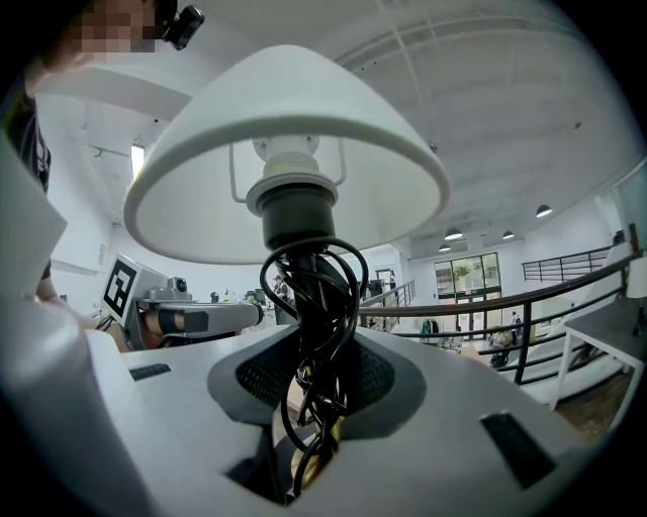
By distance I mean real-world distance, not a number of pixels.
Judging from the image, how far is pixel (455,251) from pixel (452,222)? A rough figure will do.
Approximately 1.6 meters

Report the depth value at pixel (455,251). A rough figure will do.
Approximately 6.2 meters

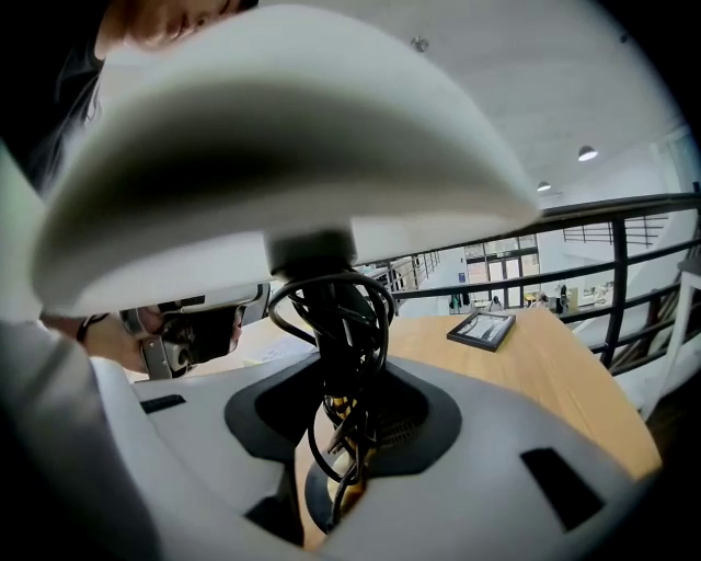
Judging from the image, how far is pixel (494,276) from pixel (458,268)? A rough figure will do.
Approximately 1.9 meters

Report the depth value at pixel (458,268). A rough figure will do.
Approximately 7.0 meters

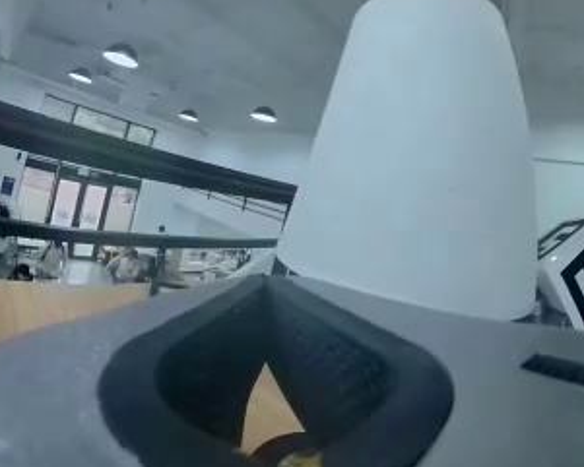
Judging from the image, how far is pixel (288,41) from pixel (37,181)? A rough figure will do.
Approximately 7.4 meters

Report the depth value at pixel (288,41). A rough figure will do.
Approximately 4.5 meters

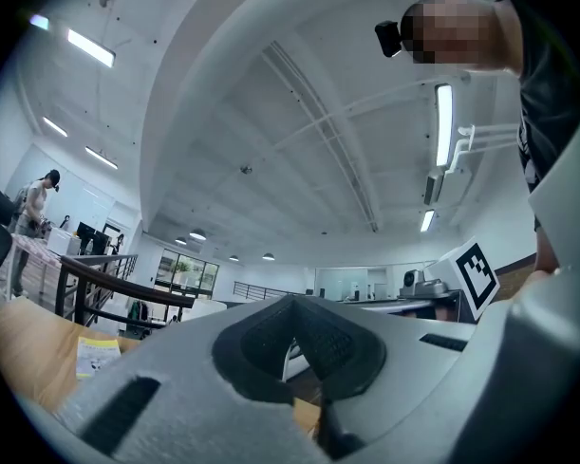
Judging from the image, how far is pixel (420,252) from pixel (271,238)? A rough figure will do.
Approximately 6.5 meters

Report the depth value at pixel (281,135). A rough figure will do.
Approximately 2.4 meters

